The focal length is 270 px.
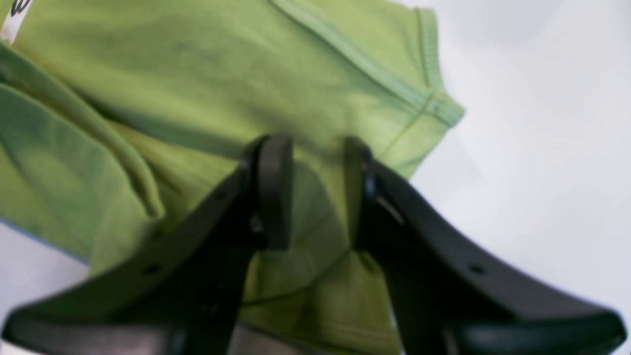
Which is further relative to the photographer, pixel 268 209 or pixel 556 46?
pixel 556 46

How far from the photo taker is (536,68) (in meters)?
0.151

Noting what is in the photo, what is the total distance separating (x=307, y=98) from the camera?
0.123 m

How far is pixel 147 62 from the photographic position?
0.123 meters

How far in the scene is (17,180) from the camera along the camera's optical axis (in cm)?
12.1

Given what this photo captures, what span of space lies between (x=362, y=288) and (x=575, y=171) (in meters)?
0.136

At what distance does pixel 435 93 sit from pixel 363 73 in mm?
33

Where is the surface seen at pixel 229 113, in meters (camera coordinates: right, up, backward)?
(-0.039, 0.029, -0.123)

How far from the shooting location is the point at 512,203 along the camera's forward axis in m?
0.141

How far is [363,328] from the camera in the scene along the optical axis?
0.361 feet

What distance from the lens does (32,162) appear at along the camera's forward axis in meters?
0.121

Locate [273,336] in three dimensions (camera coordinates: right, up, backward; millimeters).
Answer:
(-18, -68, -115)

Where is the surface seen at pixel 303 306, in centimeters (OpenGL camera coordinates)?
(-0.5, -5.5, -11.5)

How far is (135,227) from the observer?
113 millimetres

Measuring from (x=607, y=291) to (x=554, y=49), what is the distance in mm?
135

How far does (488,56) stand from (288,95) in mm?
116

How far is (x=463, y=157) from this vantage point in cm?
14.2

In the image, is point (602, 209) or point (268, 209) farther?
point (602, 209)

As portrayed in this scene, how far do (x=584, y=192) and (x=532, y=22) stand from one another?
0.100 m

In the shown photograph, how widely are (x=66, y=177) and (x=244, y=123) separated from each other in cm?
8.4
